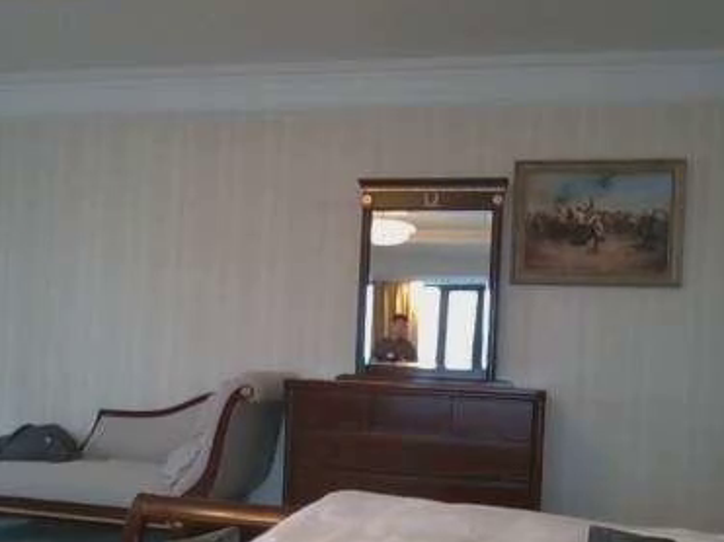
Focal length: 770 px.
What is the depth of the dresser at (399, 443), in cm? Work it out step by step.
Real size ≈ 110.3 cm
Endpoints: (285, 443), (541, 443)
Apparent size = 541 − 285 = 256 px
Distance from the camera = focal length × real size / apparent size = 770 × 110.3 / 256 = 331.8 cm
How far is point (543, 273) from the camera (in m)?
3.616
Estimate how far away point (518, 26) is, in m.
3.284
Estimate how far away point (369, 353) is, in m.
3.746
